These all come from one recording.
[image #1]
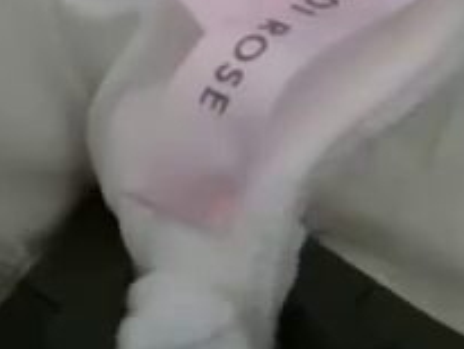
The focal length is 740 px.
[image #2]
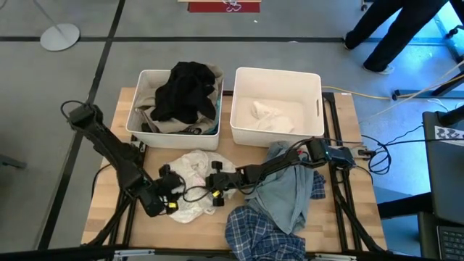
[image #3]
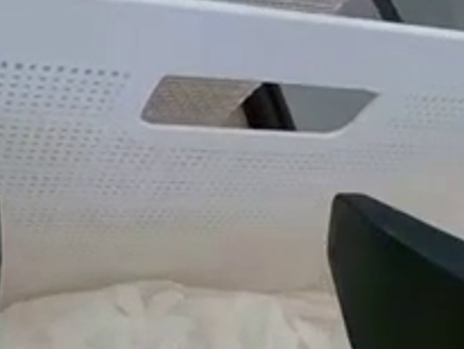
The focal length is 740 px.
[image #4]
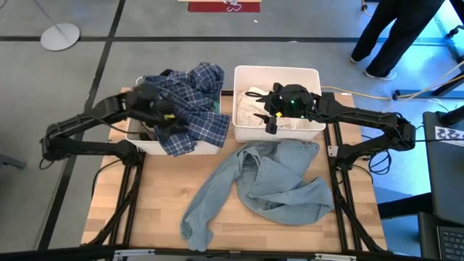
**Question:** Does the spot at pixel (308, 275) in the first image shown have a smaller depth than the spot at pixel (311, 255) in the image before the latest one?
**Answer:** Yes

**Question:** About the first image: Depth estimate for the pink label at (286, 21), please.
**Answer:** ~10.2 cm

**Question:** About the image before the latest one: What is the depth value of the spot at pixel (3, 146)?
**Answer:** ~22.5 cm

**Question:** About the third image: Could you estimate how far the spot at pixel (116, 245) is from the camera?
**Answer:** ~29.8 cm

